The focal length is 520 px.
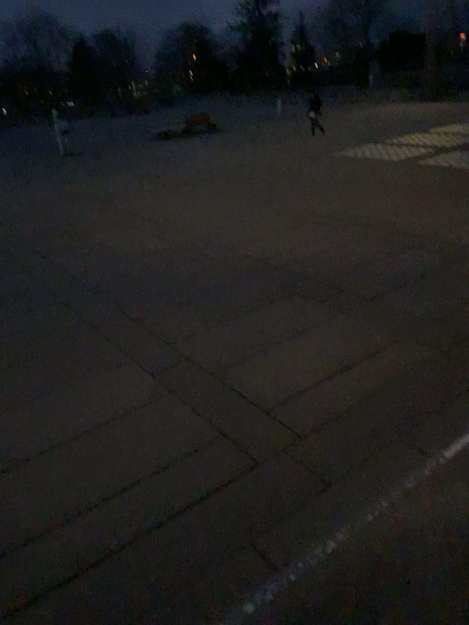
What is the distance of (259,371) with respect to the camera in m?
4.54

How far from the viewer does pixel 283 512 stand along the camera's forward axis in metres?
3.10

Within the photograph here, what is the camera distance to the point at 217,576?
2732mm

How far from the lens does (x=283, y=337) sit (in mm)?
4941

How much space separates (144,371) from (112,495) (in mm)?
1484

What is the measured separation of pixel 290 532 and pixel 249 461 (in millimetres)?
682

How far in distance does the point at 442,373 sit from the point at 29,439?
3.33m

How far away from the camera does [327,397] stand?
13.5ft

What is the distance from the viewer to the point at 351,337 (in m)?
4.91

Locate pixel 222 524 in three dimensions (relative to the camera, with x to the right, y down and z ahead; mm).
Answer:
(-65, 1290, 3059)

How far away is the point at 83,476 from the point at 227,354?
1.74 meters

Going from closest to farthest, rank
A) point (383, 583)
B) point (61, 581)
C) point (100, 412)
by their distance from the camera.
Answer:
point (383, 583) → point (61, 581) → point (100, 412)

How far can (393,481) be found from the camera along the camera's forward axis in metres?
3.19

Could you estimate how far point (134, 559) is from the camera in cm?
288

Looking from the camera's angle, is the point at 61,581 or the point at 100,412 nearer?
the point at 61,581

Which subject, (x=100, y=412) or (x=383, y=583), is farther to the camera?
(x=100, y=412)

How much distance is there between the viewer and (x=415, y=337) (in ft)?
16.1

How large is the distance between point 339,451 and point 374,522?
77cm

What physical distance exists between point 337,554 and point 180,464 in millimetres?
1312

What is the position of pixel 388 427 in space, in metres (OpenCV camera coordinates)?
(1.11, 0.87, 3.73)

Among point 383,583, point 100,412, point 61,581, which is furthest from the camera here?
point 100,412

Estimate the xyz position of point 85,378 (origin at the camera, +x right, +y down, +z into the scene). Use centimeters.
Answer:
(-132, 65, 466)
